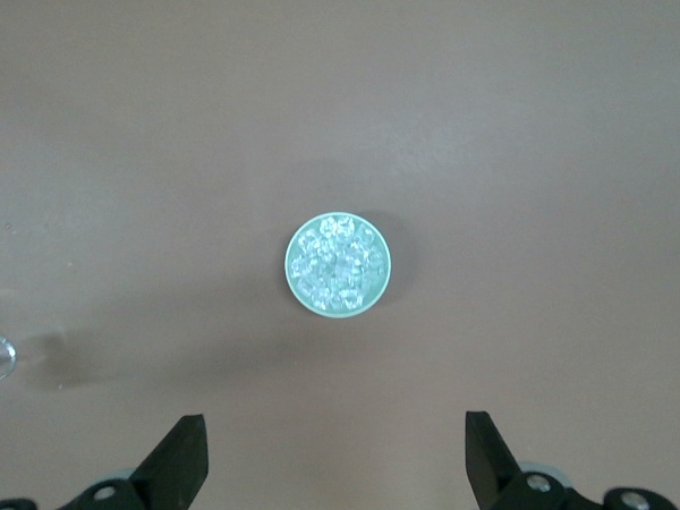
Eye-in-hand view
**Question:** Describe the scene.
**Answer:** A round, pale green-blue container filled with clear, ice-like pieces sits on a plain greyish-beige surface. Two dark gripper fingers reach in from the bottom corners, and part of a clear, rounded object shows at the left edge.

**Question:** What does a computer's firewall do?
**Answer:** Filters network traffic

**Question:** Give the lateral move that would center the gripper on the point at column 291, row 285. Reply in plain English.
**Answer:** Compared with the fingertips, the point at column 291, row 285 sits off to the side by 80 millimetres left.

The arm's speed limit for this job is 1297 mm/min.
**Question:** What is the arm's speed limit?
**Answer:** The arm's speed limit is 1297 mm/min.

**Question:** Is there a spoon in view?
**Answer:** No, there is no spoon in view.

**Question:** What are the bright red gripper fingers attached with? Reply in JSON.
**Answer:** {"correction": "The gripper fingers are black, not bright red.", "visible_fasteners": "round, silvery screw or bolt heads"}

